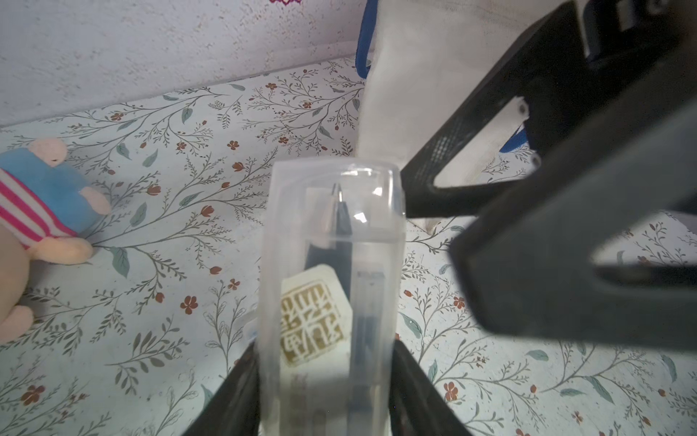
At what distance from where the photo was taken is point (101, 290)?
241 millimetres

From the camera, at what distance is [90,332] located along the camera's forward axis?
8.81 inches

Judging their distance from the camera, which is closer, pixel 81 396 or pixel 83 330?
pixel 81 396

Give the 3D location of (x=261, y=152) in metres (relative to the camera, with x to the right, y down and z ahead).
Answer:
(-0.101, -0.084, 0.349)

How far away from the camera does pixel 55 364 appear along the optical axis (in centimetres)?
21.0

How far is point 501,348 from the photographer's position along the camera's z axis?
10.25 inches

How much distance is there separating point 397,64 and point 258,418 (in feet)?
0.726

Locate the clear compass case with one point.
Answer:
(332, 245)

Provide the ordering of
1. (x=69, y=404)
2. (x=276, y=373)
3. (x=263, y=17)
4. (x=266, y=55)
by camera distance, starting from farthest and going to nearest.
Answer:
(x=266, y=55) > (x=263, y=17) > (x=69, y=404) > (x=276, y=373)

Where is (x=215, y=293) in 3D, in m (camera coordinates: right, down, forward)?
(-0.120, 0.076, 0.252)

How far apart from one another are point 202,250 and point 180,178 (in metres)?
0.104

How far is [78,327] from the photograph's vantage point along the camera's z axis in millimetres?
225

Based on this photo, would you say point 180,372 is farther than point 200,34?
No

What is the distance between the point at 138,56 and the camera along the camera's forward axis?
364 mm

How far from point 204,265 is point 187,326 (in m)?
0.057

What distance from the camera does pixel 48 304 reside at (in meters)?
0.229

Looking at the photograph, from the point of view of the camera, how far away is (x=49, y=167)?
8.72 inches

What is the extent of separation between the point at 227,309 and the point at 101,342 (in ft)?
0.356
